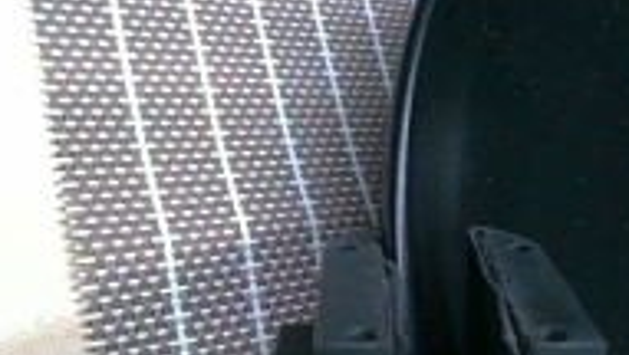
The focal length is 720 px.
**Is the point at 311,50 at less than 7.6 centimetres from the camera? Answer yes or no.**
no

**How far does the camera sit from the point at 396,50 (cm)? Leave out the unit.**
14.4

**Let me know whether the point at 354,241 is farther from the camera than 20 centimetres. Answer yes or no.**
no

**From the point at 317,73, how far is the point at 354,241 (cm)? Leave out the unit.**
4.0

**What's the distance from my viewpoint to the point at 347,159 (cm)? Leave out the unit.**
13.1

**Can you tell how far the point at 317,73 is from the camera (cm)? Leave out the unit.**
13.5

